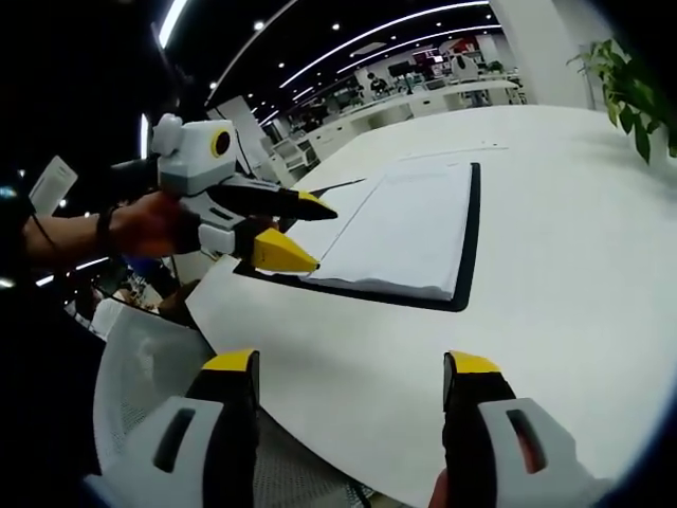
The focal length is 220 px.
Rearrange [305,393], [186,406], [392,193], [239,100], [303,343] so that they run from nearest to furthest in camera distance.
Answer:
[186,406], [305,393], [303,343], [392,193], [239,100]

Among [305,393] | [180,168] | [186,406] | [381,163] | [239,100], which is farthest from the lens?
[239,100]

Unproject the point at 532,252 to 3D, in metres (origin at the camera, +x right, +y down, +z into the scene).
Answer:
(0.193, -0.007, 0.173)

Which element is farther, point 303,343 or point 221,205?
point 303,343

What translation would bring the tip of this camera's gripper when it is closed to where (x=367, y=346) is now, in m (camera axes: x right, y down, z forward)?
(0.015, 0.020, 0.071)

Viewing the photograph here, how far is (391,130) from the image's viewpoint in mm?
863

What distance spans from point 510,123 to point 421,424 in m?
0.759

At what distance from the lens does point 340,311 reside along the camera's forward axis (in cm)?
24.4

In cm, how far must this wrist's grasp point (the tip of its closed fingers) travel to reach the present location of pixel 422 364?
7.1

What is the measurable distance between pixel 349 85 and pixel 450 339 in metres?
6.111

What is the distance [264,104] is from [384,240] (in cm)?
601.8

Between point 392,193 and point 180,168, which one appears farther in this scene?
point 392,193

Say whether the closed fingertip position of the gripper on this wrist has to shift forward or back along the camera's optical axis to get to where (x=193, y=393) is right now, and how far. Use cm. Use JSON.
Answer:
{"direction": "back", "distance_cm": 4.3}

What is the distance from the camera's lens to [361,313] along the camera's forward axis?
23.0 centimetres

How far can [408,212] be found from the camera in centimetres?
30.7

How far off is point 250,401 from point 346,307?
0.162 metres

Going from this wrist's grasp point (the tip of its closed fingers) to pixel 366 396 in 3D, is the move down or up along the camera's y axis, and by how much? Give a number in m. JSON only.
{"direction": "down", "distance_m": 0.051}

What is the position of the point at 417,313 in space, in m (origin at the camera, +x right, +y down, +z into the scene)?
(0.066, 0.051, 0.198)

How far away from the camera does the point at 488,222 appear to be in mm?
233

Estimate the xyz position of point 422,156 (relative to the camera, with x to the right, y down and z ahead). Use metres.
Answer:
(0.185, -0.250, 0.482)

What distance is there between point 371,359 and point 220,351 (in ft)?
0.806

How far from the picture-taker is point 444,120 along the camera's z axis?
0.694 m

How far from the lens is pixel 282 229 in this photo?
0.518m

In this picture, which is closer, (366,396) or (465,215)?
(366,396)

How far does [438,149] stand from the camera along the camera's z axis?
0.476m

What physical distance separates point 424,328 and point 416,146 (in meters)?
0.547

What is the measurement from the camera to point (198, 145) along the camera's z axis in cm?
13.9
